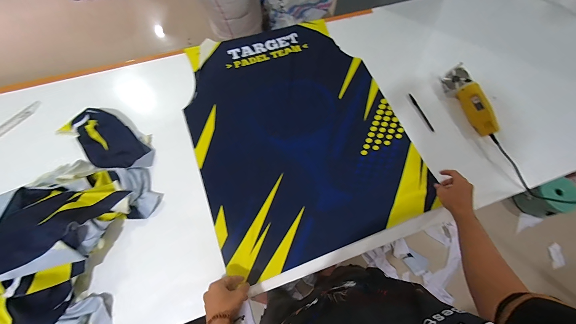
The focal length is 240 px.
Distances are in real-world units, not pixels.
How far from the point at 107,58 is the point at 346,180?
250.4 centimetres

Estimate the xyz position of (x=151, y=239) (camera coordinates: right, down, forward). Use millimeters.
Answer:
(-359, 204, 641)

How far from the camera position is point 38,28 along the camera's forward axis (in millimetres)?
1856

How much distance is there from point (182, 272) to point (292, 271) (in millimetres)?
303

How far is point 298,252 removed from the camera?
25.08 inches

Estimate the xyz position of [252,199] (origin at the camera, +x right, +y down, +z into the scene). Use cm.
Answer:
(-9.9, 10.3, 67.2)

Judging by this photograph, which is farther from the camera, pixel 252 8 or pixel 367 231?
pixel 252 8

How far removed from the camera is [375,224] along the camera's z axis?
0.67m

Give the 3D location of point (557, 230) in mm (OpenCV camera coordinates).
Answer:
(1496, 377, 1348)

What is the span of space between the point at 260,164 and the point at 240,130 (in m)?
0.12

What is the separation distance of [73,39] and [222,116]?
219.1 centimetres

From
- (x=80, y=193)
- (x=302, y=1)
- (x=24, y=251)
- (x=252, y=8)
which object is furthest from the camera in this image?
(x=302, y=1)

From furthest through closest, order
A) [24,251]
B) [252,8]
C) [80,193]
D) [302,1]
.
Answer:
[302,1], [252,8], [80,193], [24,251]

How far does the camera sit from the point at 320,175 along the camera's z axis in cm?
69.6

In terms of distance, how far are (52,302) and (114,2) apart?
8.175ft

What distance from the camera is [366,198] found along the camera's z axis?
68.7 centimetres

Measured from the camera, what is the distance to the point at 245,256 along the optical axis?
61.2 centimetres

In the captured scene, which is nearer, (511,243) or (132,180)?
(132,180)

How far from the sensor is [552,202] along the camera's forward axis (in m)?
1.37

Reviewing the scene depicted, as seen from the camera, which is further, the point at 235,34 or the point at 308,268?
the point at 235,34

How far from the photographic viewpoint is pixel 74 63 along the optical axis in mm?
2053

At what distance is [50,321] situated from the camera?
1.682ft

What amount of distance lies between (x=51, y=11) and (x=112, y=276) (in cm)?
236.8
